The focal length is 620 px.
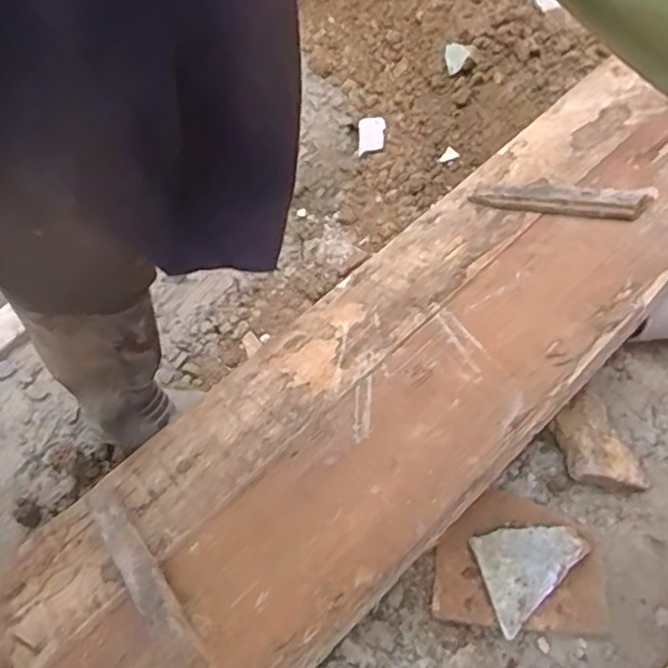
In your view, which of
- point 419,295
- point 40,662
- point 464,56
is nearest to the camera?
point 40,662

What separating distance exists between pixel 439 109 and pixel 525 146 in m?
0.35

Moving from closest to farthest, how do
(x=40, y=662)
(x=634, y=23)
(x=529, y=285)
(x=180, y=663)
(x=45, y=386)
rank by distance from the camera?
(x=634, y=23) < (x=180, y=663) < (x=40, y=662) < (x=529, y=285) < (x=45, y=386)

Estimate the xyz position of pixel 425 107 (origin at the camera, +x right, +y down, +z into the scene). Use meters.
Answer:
(0.182, -0.449, 1.232)

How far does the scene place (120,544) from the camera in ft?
2.04

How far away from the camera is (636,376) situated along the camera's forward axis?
669 mm

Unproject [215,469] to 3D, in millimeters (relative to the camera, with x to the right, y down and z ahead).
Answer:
(-131, 150, 687)

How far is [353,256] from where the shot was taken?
1.12 metres

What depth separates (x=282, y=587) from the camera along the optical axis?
1.743 feet

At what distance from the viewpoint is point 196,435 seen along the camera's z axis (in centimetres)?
73.3

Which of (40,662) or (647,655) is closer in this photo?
(647,655)

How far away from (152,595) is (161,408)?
1.038 ft

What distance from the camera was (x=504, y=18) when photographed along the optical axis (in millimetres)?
1137

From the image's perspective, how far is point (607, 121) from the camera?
86.1cm

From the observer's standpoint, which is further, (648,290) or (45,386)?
(45,386)

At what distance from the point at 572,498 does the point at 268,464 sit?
303 millimetres

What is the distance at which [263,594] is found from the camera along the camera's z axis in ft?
1.76

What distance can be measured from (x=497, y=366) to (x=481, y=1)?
88.2 centimetres

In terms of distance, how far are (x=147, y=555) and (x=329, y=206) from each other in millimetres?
769

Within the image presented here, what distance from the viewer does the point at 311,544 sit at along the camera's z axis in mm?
554

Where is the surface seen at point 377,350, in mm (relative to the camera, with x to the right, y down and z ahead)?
(50, 19, 711)

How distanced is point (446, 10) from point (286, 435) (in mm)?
969

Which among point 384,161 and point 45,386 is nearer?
point 45,386
